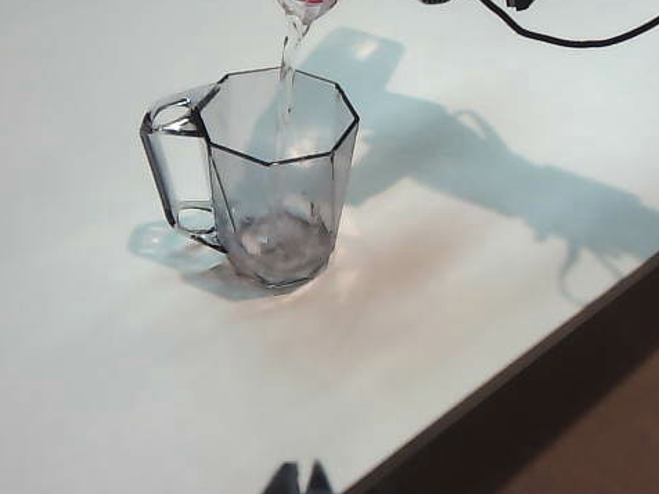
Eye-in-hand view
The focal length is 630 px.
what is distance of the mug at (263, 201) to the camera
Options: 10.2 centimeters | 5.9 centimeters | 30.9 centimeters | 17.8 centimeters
30.9 centimeters
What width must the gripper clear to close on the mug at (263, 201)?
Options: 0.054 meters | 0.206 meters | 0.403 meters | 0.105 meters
0.105 meters
